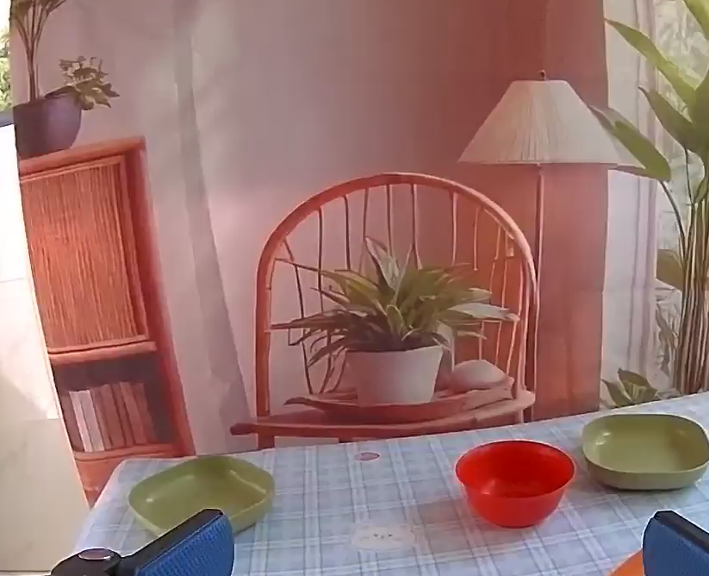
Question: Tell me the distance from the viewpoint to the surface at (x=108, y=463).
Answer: 36.1 inches.

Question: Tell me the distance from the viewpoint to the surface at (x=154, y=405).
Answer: 35.4 inches.

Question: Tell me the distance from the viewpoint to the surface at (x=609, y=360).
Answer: 35.9 inches.

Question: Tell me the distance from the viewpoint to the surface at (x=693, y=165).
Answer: 33.5 inches.

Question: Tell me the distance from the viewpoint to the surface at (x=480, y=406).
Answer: 36.0 inches.

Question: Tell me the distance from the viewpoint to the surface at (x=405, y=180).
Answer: 33.2 inches.

